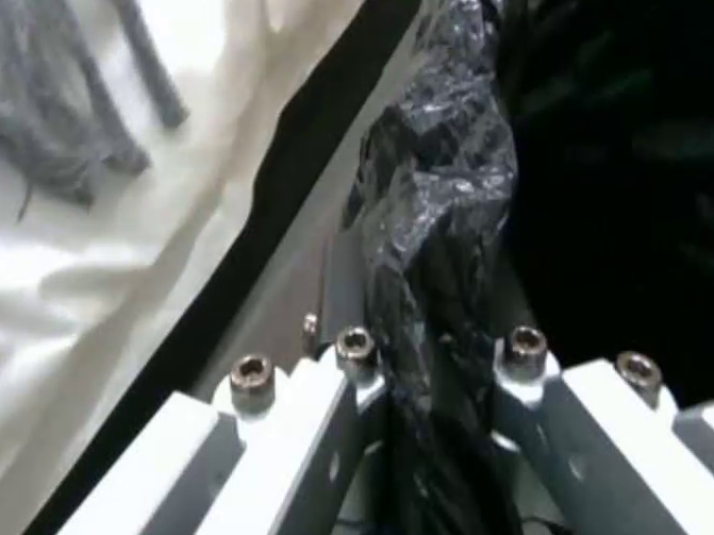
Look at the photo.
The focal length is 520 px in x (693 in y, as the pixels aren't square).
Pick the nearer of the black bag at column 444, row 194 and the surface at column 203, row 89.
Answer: The black bag at column 444, row 194
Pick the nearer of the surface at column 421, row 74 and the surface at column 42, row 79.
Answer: The surface at column 421, row 74
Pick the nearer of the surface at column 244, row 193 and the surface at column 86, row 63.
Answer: The surface at column 86, row 63
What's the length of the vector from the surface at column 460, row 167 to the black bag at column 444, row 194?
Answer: Roughly 0.7 centimetres
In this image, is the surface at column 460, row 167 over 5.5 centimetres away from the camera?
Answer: Yes
